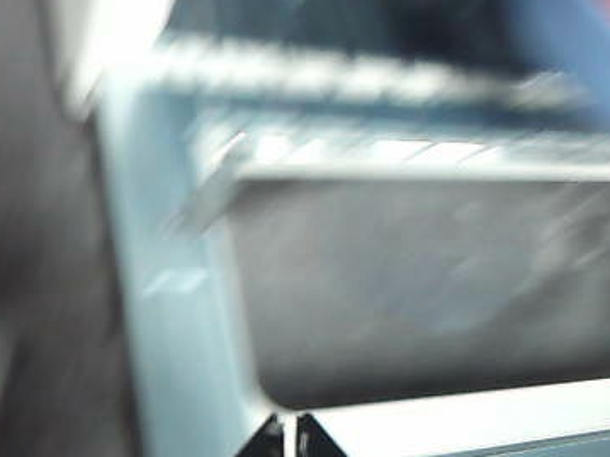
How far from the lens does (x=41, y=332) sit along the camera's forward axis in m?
0.259

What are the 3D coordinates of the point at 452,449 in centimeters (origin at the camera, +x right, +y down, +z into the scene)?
(4.9, 7.3, 25.5)

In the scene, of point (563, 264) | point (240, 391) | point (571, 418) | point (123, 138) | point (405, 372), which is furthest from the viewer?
point (563, 264)

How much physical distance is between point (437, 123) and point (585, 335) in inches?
4.80

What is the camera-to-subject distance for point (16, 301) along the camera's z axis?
10.28 inches

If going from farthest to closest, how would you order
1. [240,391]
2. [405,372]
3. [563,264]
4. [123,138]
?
[563,264]
[405,372]
[123,138]
[240,391]

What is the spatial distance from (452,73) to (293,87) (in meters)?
0.084

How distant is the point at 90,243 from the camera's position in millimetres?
282

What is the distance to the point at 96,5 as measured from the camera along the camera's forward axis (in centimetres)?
22.7

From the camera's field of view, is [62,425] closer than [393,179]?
Yes

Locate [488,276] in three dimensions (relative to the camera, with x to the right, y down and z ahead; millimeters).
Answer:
(83, 22, 350)

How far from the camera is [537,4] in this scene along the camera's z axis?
0.279 metres

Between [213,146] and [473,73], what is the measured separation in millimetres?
143

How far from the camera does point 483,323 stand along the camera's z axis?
1.102ft

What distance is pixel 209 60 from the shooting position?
0.287 meters

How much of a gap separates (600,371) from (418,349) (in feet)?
0.308

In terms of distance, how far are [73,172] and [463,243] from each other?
0.173 meters

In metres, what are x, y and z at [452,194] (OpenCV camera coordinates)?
(0.070, -0.016, 0.366)

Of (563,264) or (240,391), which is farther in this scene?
(563,264)

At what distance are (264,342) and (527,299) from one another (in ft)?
0.436

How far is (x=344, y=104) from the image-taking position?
0.315 m

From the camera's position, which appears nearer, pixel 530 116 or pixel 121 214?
pixel 121 214

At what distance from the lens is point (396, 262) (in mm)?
333
